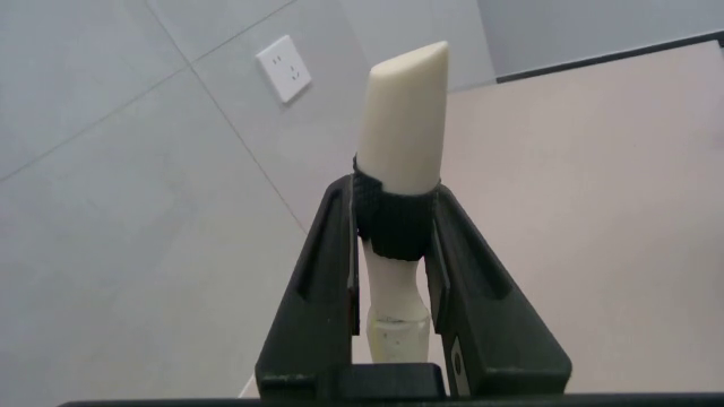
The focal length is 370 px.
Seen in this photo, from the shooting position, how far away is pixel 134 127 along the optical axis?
0.440m

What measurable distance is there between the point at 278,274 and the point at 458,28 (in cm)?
102.1

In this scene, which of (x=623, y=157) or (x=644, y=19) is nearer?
(x=623, y=157)

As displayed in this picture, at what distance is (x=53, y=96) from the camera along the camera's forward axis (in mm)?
380

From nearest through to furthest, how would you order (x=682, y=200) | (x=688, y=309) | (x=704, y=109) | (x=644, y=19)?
(x=688, y=309) → (x=682, y=200) → (x=704, y=109) → (x=644, y=19)

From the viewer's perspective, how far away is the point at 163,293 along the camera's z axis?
0.469 m

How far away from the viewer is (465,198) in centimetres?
67.0

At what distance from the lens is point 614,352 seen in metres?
0.378

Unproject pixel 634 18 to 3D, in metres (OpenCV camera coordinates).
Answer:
(1.140, -0.790, 1.501)

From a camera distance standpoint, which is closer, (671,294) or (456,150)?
(671,294)

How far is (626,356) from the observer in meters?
0.370

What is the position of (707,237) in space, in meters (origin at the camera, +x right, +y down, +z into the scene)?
(0.416, 0.035, 0.432)

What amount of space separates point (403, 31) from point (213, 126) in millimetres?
616

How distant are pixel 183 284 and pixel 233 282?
7.7cm

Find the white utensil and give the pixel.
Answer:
(403, 107)

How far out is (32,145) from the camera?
36.7 centimetres

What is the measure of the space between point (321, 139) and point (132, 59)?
1.086ft

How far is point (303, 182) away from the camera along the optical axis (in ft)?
2.171
